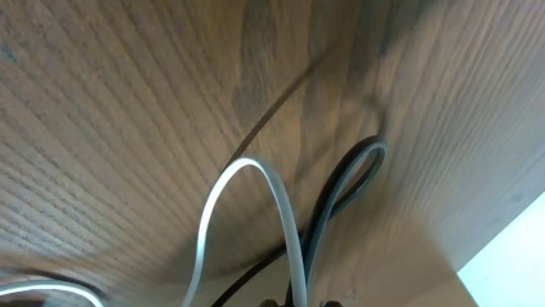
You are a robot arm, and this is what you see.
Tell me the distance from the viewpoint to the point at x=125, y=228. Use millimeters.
144mm
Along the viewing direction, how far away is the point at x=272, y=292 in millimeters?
288mm
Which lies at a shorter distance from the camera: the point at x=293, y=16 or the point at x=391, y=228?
the point at x=293, y=16
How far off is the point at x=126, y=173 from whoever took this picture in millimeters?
122mm
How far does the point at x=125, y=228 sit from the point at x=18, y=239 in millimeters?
31mm
